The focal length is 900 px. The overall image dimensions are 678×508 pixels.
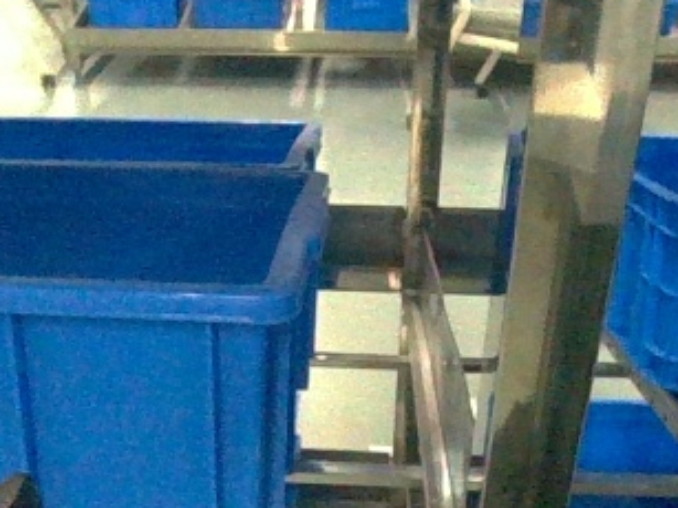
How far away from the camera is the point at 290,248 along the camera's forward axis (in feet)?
1.661

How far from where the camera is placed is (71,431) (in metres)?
0.456

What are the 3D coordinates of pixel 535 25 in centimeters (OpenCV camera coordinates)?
(6.7, -7.8, 30.9)

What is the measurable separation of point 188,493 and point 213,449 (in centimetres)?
3.4

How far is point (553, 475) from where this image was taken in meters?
0.369

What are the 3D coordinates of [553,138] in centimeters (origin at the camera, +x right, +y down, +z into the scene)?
(7.2, -3.9, 30.3)

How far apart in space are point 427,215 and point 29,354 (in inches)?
28.83

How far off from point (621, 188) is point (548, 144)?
0.104 ft

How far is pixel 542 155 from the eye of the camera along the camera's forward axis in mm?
306

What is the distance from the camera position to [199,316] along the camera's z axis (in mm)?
422

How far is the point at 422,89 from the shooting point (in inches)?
42.16

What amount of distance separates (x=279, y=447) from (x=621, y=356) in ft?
1.487

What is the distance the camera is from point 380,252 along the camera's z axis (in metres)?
1.132

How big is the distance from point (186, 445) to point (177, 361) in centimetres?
4.8

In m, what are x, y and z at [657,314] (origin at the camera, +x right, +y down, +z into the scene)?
(0.268, 0.052, 0.751)

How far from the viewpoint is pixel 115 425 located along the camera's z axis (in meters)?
0.453

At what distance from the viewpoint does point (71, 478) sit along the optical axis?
466 mm
